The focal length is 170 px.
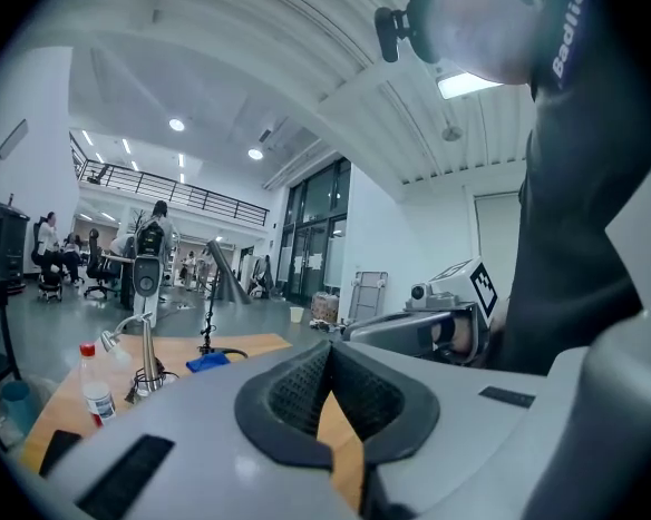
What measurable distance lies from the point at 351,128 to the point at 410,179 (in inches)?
56.14

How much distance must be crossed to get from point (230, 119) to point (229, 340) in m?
5.011

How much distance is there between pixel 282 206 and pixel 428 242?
496.3 cm

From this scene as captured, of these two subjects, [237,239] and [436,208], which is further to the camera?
[237,239]

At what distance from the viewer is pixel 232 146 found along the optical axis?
4.135m

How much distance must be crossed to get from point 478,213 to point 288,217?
17.585ft

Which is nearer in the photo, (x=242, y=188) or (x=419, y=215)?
(x=419, y=215)

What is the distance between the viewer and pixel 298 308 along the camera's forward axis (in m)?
3.228

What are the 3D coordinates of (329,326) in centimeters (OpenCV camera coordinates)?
(6.6, 118.4, 284.5)

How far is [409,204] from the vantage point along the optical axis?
2539 millimetres

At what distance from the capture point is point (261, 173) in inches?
219.21

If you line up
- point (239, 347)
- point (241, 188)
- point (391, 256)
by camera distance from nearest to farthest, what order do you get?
point (239, 347) → point (391, 256) → point (241, 188)

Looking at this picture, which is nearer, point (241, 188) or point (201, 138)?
point (201, 138)

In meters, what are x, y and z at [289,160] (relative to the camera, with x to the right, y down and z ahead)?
(-1.184, -3.223, 4.952)

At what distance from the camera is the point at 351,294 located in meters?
3.115

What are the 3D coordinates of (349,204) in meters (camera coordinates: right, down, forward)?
(0.513, -1.204, 3.498)

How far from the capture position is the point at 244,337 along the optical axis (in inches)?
35.29

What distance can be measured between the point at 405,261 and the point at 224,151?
19.193 ft

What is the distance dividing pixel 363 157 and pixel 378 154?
0.366 meters

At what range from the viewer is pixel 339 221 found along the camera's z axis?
419.0 cm

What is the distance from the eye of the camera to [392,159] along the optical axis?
2040mm

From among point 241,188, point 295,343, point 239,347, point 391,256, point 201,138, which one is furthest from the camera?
point 241,188

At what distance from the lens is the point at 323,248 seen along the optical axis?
431.3 cm
